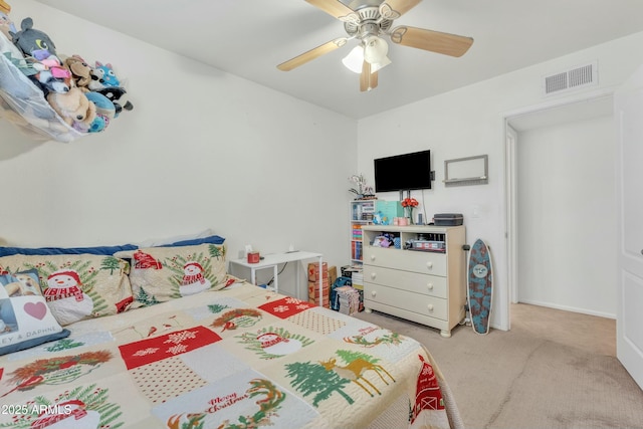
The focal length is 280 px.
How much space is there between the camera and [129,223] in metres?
2.04

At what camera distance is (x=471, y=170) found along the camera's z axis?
9.53 feet

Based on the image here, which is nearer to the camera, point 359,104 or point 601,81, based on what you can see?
point 601,81

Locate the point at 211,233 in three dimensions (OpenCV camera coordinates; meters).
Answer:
(-0.95, 0.17, 2.41)

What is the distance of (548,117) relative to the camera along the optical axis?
3.02 m

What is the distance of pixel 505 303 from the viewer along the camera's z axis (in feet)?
8.92

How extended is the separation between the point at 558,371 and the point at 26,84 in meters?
3.43

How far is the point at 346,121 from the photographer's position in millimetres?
3805

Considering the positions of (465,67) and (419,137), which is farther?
(419,137)

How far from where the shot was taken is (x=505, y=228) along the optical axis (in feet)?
8.99

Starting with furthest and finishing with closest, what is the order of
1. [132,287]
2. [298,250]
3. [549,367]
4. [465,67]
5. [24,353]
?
[298,250], [465,67], [549,367], [132,287], [24,353]

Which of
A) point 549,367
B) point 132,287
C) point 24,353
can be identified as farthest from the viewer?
point 549,367

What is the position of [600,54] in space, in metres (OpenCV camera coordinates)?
(2.21, -1.27, 2.21)

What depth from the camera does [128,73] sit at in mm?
2055

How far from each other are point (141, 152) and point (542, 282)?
4.53 metres

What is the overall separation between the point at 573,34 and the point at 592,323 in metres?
2.76

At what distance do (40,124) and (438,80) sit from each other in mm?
3021

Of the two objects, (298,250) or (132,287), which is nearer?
(132,287)

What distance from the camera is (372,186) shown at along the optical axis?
3.77m

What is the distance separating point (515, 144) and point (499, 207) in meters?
1.36

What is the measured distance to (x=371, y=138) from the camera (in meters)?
3.80

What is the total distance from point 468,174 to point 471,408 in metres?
2.13

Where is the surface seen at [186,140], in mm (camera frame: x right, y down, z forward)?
(-1139, -627, 2348)
